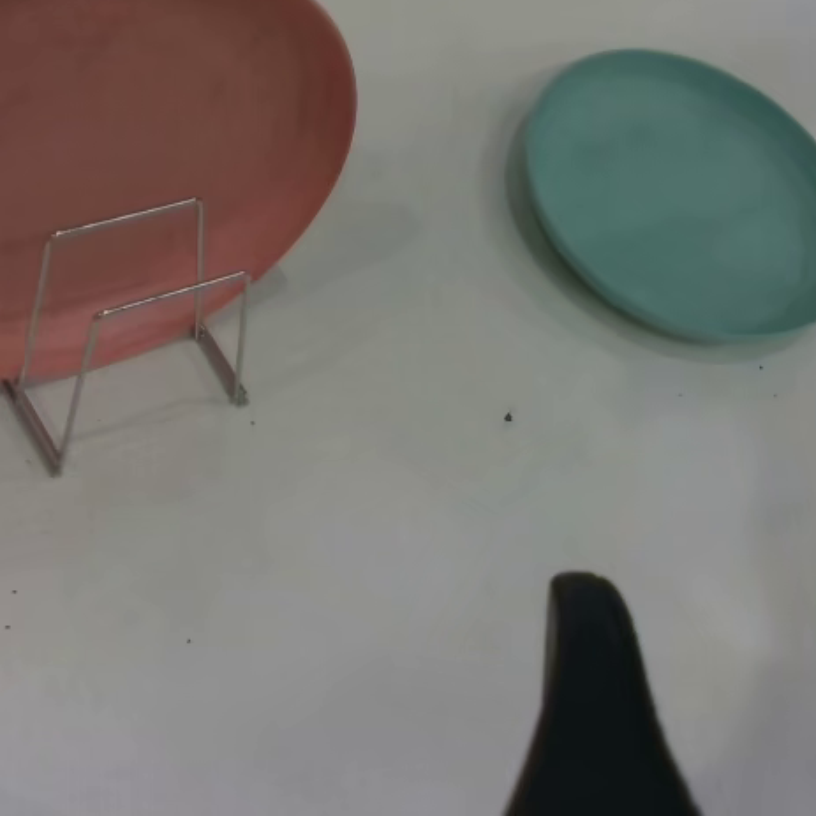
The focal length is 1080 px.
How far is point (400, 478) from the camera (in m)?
0.477
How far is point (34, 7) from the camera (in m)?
0.328
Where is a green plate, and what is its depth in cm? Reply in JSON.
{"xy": [679, 189], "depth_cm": 60.1}
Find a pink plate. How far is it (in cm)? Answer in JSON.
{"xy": [48, 101], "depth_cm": 36.1}
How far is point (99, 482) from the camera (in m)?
0.437
